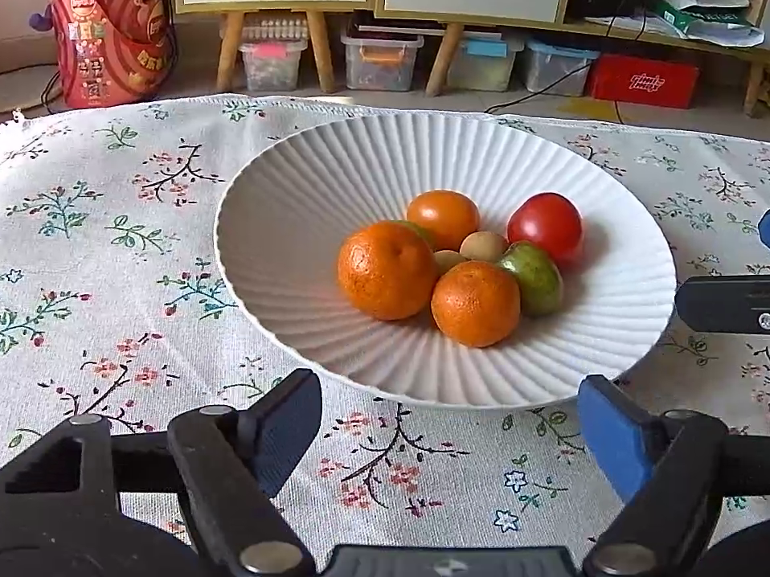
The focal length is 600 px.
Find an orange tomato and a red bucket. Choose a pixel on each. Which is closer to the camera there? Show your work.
Orange tomato: pixel (442, 217), depth ≈ 28.9 cm
Red bucket: pixel (111, 18), depth ≈ 95.7 cm
Comparison: 28.9 < 95.7
Answer: orange tomato
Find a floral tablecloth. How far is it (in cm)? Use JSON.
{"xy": [26, 259], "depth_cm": 24.9}
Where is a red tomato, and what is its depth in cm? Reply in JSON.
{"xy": [546, 227], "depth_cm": 27.3}
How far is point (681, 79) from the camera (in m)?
1.359
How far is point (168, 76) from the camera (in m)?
1.152
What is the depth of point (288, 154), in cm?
29.9
